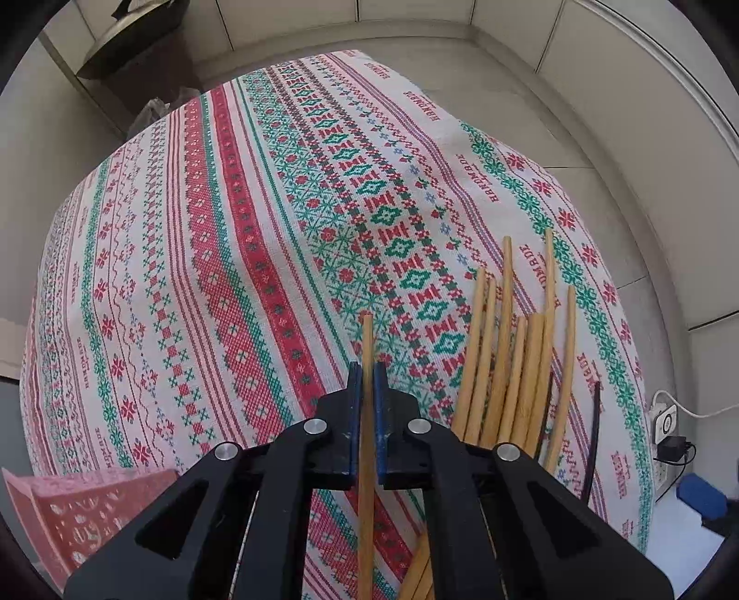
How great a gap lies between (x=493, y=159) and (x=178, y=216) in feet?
0.702

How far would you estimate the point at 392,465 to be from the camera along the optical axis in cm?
6.2

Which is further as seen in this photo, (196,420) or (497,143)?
(497,143)

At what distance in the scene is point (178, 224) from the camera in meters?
0.148

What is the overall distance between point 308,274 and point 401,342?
0.056m

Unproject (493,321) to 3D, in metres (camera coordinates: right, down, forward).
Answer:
(0.062, 0.010, 0.132)

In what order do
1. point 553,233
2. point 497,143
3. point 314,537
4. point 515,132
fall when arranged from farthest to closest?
1. point 515,132
2. point 497,143
3. point 553,233
4. point 314,537

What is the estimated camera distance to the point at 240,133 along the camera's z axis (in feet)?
0.554

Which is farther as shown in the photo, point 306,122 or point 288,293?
point 306,122

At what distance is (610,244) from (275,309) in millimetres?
652

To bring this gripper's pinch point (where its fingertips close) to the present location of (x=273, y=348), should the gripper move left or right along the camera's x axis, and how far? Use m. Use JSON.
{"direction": "left", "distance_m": 0.046}

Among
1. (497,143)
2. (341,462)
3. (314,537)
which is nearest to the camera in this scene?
(341,462)

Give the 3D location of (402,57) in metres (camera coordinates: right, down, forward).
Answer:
(0.103, -0.738, 0.621)

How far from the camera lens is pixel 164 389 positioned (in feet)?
0.412

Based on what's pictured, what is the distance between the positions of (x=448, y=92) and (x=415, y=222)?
66.9cm

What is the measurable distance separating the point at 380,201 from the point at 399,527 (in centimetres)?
16.9

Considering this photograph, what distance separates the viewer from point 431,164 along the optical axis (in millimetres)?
153

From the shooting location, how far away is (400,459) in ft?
0.212

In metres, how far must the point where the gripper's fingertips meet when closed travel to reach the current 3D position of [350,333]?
0.022

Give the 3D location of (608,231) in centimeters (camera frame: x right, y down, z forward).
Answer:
(52.7, -15.3, 44.5)

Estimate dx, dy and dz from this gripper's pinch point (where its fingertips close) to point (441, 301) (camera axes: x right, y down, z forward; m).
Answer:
(0.036, -0.035, 0.007)

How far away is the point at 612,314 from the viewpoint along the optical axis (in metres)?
0.132

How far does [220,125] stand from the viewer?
0.174 meters

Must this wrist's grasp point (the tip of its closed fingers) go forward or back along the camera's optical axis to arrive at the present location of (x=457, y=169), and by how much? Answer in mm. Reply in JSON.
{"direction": "forward", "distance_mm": 26}

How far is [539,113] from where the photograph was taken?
548mm
